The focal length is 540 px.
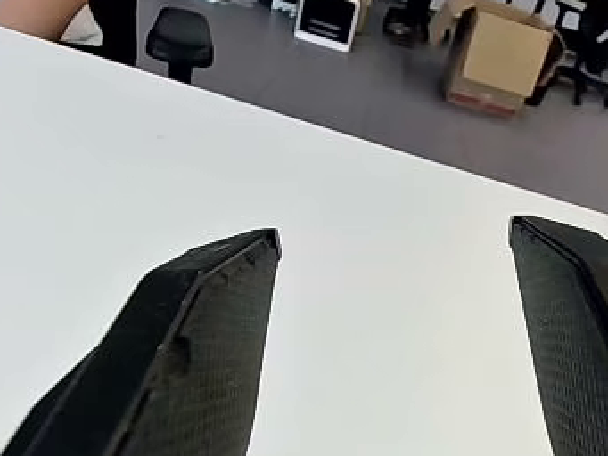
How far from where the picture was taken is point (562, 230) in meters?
0.081

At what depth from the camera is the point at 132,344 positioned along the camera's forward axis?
0.064 metres

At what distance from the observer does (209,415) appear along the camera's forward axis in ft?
0.233

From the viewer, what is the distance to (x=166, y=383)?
0.062 m

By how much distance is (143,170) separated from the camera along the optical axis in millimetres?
375

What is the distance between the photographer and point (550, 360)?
0.076 meters

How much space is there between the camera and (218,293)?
2.98 inches

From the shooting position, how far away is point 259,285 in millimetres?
94

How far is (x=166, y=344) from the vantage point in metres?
0.063
